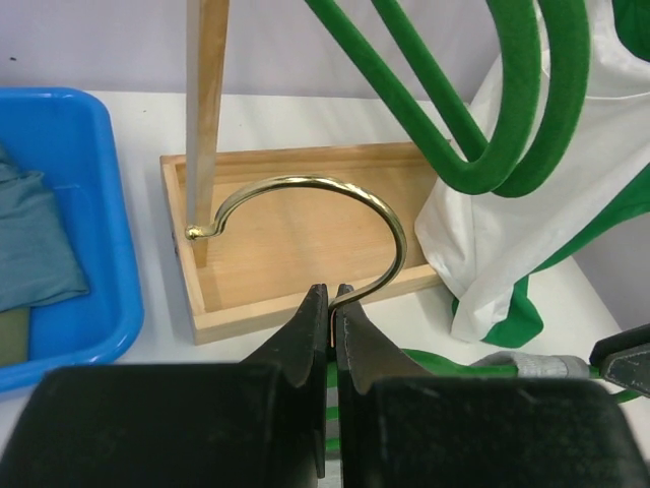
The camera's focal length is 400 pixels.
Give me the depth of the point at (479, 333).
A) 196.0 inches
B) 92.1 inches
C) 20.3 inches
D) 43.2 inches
C) 20.3 inches
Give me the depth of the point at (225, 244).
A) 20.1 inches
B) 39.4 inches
A) 20.1 inches
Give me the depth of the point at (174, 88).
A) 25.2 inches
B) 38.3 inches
A) 25.2 inches
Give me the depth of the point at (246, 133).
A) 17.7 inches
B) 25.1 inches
B) 25.1 inches
